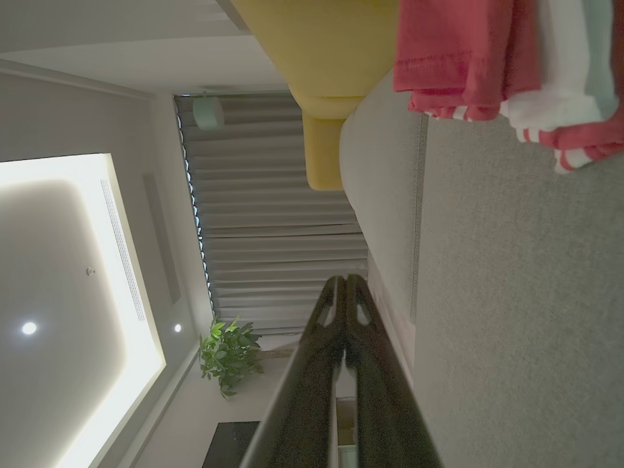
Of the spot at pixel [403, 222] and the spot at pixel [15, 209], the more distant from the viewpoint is the spot at pixel [15, 209].
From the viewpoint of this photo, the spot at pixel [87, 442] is 2.3 m away.
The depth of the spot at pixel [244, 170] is 3.6 m.
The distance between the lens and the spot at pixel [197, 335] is 4.2 m.
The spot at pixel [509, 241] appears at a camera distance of 0.2 m.
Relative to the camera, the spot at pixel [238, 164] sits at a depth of 3.6 m.
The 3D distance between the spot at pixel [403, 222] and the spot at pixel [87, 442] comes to 2.9 m.
